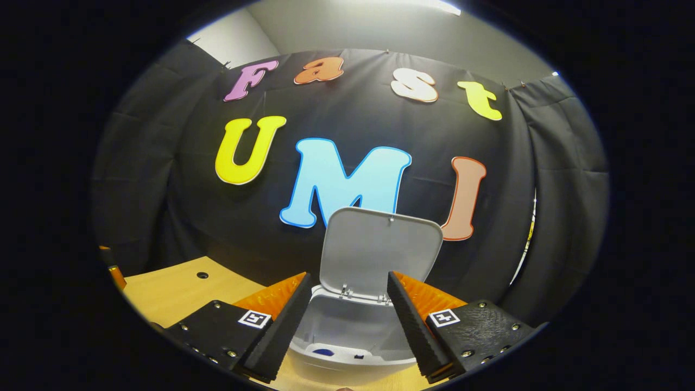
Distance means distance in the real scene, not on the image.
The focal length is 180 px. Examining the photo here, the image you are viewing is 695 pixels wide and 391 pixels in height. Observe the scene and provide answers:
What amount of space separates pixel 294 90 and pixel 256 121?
0.20m

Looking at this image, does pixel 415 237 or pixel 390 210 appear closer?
pixel 415 237

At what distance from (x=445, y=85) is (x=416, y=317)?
0.79m

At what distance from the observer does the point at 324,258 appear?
0.27 metres

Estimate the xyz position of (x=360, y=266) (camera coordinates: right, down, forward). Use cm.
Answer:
(1.9, 12.0, 26.0)

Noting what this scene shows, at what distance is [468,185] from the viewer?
1.431 feet

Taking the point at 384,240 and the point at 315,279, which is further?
the point at 315,279

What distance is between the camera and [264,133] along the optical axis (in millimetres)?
507

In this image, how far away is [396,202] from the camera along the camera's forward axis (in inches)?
17.22

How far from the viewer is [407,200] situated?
446mm

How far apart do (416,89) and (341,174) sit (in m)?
0.46

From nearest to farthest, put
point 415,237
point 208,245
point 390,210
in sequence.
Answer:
point 415,237 < point 390,210 < point 208,245

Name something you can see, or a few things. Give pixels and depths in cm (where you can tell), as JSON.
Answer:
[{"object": "pop can", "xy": [324, 352]}, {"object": "lid", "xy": [379, 250], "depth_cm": 24.7}, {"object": "garbage bin", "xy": [347, 348]}]

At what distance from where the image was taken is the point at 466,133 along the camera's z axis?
17.17 inches

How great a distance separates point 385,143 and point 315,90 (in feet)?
1.17

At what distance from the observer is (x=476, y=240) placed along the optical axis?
0.46m

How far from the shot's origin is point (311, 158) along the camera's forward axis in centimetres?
47.7

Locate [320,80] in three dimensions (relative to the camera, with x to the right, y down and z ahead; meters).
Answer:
(-0.111, -0.530, 0.509)
